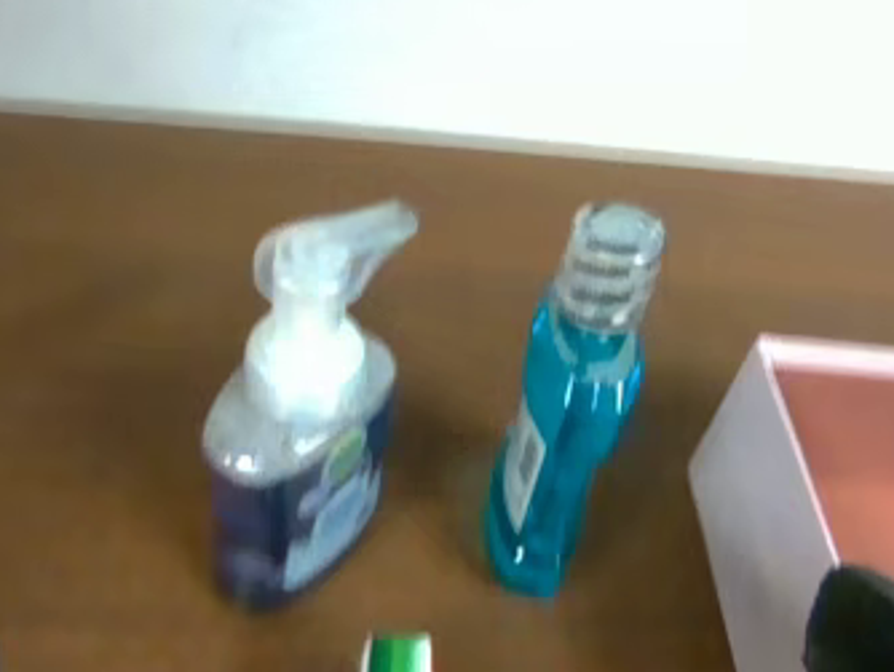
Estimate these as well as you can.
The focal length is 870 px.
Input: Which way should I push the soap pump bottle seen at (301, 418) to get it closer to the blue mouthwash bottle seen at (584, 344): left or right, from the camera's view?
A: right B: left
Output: A: right
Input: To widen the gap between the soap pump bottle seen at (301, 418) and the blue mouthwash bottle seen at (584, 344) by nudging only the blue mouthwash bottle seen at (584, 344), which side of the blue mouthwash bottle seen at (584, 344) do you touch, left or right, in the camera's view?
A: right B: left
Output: B: left
